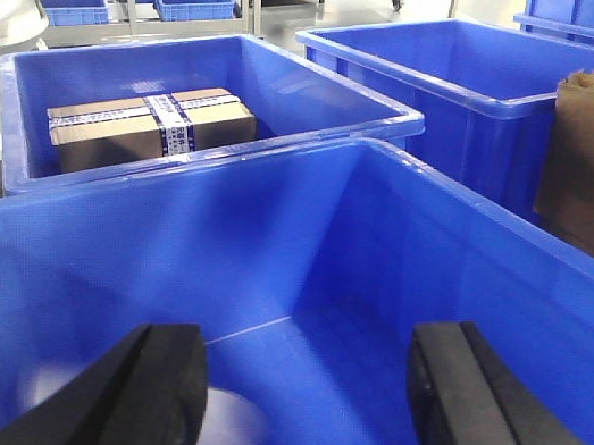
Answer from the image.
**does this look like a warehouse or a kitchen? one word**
warehouse

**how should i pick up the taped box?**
grip it firmly by opposite sides

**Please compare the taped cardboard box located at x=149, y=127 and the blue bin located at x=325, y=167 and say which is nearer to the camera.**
The blue bin

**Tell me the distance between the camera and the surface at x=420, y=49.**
1027 millimetres

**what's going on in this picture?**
dark gripper fingers reach over an open blue bin with something blurry and white at the bottom, with more blue bins behind it, one holding a taped cardboard box.

